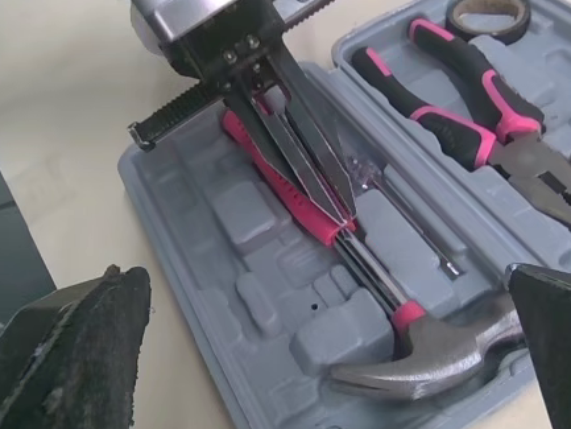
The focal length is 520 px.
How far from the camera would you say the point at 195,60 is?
0.671 feet

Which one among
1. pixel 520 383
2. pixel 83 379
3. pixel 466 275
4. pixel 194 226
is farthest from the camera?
pixel 194 226

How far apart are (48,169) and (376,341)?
0.724 ft

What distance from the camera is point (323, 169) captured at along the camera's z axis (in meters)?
0.222

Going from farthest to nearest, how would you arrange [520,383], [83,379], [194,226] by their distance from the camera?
[194,226]
[520,383]
[83,379]

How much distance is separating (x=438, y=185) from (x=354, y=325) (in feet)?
0.241

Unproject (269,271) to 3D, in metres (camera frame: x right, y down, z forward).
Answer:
(-0.007, 0.025, 0.227)

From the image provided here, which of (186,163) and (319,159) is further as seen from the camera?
(186,163)

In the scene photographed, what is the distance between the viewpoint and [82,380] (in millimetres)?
67

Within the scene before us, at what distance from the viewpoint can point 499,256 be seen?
0.204 m

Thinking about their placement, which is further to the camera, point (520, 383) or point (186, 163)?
point (186, 163)

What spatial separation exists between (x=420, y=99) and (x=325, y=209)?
8.7 cm

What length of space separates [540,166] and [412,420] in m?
0.127

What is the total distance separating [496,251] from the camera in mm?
205

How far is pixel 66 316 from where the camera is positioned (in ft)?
0.230

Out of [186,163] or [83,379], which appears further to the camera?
[186,163]

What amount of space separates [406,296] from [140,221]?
13.3cm

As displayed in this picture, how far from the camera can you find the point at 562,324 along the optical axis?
80 millimetres

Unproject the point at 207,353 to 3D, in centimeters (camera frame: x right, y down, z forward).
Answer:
(-3.2, 5.6, 20.9)

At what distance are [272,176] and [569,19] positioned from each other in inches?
7.20

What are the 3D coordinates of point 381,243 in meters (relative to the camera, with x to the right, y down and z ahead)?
(0.041, 0.012, 0.220)

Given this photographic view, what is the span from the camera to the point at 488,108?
0.251 metres

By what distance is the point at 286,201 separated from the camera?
0.240 metres
